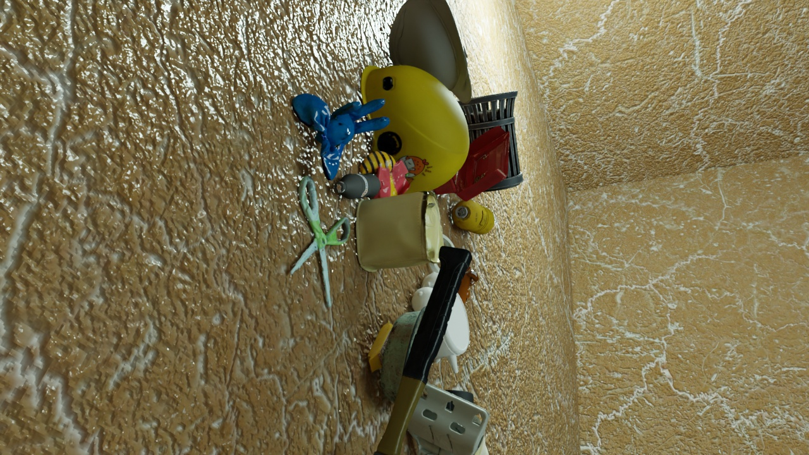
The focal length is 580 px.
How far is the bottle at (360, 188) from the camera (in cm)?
84.0
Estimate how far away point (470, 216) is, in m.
1.305
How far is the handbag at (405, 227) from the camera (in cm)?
86.7
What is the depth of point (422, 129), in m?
0.931
